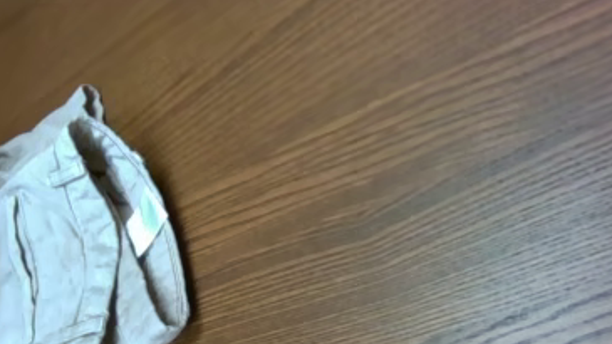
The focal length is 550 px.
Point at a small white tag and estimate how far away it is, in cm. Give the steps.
Location: (146, 220)
Endpoints: (132, 248), (157, 200)
Apparent size = √((157 − 132)² + (248 − 200)²) = 54 px
Real size ≈ 4.5 cm
Distance from the camera = focal length × real size / apparent size = 550 × 4.5 / 54 = 45.8 cm
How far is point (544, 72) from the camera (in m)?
0.313
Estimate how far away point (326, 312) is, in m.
0.355
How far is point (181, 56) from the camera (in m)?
0.496
